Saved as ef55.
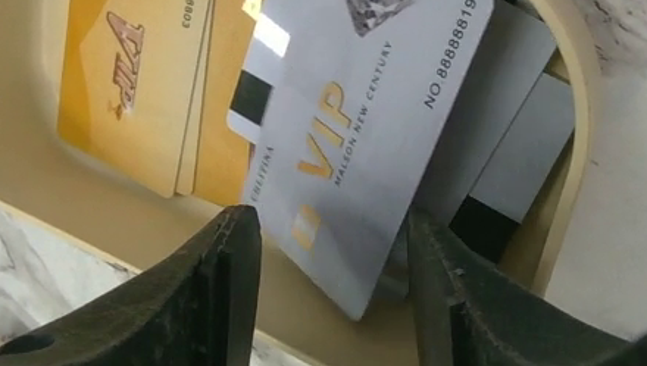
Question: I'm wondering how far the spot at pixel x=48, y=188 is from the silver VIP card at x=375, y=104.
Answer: 11.3 cm

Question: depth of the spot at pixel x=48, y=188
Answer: 20.5 cm

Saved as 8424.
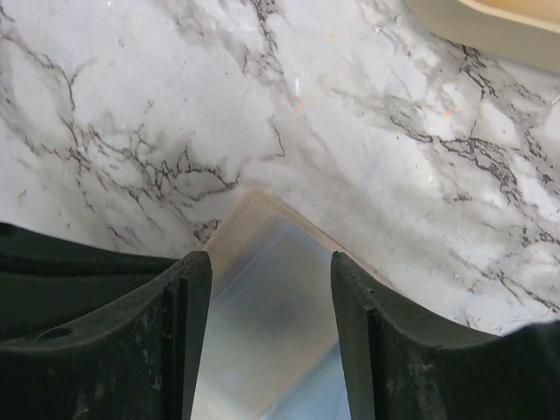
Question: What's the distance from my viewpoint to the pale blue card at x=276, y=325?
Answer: 18.2 cm

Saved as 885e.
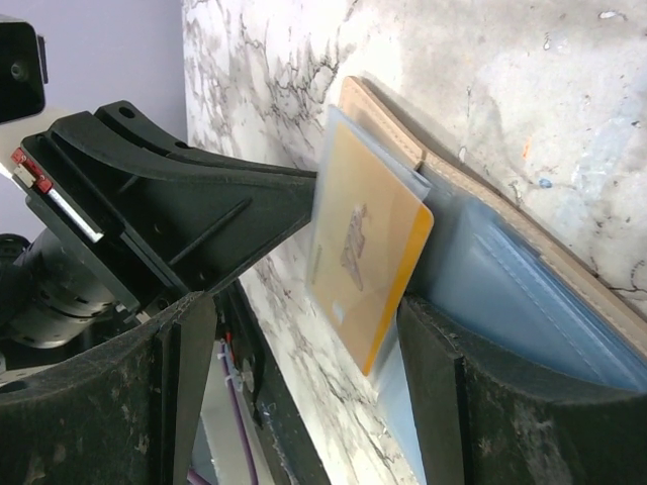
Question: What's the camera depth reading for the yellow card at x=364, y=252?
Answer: 15.9 cm

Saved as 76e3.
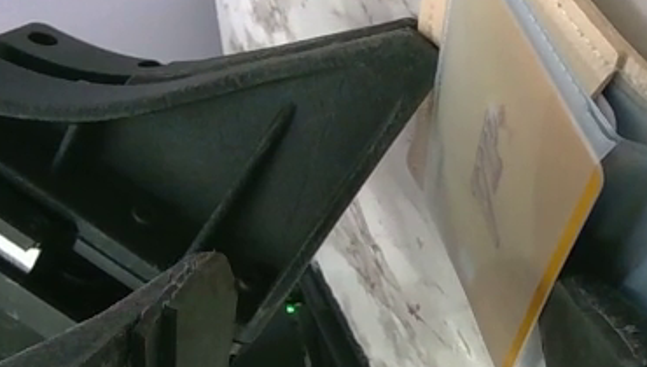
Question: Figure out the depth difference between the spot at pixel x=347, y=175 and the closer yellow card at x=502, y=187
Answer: 3.8 cm

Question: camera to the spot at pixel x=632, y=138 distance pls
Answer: 10.9 cm

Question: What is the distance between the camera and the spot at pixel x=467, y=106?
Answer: 15.0 cm

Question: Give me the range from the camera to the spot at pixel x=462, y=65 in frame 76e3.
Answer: 14.9 cm

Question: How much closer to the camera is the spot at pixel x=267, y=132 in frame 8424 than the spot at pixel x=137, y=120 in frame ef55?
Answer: 2.7 cm

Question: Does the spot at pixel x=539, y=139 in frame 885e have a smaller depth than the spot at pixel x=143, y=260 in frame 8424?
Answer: yes

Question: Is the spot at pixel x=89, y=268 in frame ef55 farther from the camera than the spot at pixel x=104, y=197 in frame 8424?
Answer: yes

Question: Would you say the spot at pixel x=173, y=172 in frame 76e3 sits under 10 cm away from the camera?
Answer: no

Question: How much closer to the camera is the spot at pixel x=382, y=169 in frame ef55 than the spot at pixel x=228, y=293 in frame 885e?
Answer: 26.9 cm

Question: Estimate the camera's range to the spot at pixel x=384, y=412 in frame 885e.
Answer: 17.9 cm

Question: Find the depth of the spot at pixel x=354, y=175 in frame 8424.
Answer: 17.5 cm

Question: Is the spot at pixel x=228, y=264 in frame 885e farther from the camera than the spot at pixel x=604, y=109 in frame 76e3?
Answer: yes

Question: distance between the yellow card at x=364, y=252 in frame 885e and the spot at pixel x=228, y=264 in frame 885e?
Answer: 7.7 cm

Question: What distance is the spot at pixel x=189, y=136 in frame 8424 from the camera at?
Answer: 18.2 cm

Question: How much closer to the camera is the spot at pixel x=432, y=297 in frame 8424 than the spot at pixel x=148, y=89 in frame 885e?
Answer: 39.3 cm

